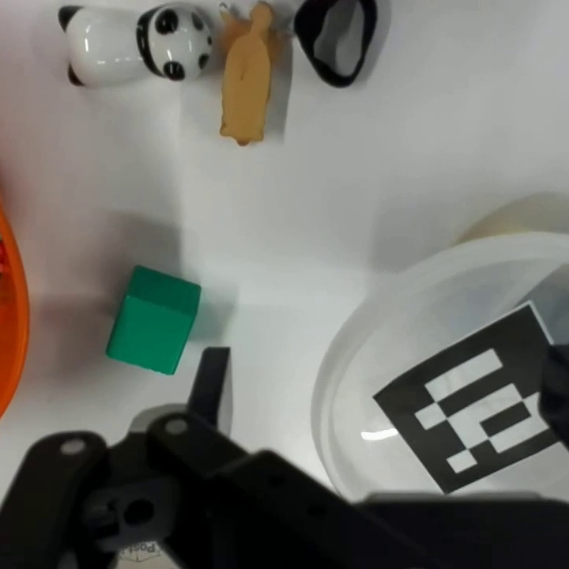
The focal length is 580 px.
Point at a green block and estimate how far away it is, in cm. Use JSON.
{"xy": [154, 322], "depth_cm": 22.5}
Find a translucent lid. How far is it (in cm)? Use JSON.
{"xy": [435, 315], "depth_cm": 18.5}
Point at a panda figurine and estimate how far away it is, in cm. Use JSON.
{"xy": [111, 47], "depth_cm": 19.9}
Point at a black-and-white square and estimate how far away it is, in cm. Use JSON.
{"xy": [471, 400], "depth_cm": 19.7}
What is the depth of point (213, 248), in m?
0.25
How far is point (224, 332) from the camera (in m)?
0.26
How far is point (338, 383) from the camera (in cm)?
19.5
